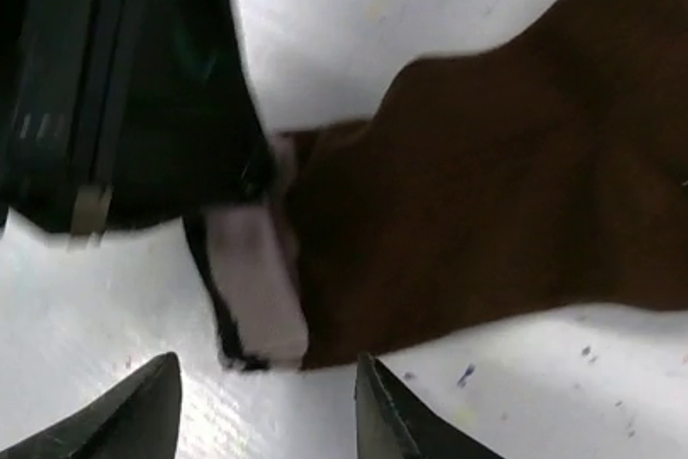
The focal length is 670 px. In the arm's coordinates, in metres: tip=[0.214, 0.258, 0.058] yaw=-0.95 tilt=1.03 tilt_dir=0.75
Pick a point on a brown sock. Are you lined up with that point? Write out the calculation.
Brown sock: at (617, 157)
Where the gripper would land if lowered straight down: (309, 377)
Error right in the image ≈ 0.087 m
Error up in the image ≈ 0.060 m
Image right, in the arm's axes = (cos(yaw), sin(yaw)) = (cos(-0.95), sin(-0.95)) = (0.582, -0.813)
Image up, in the arm's axes = (-sin(yaw), cos(yaw)) = (0.813, 0.582)
Move = error right · image right + error up · image up = 0.087 · (0.582, -0.813) + 0.060 · (0.813, 0.582) = (0.099, -0.036) m
Target = tip + move = (0.214, 0.258) + (0.099, -0.036) = (0.313, 0.222) m
Length of the move = √(0.099² + (-0.036)²) = 0.105 m
Lined up (within 0.02 m)? 0.105 ≥ 0.02, so no
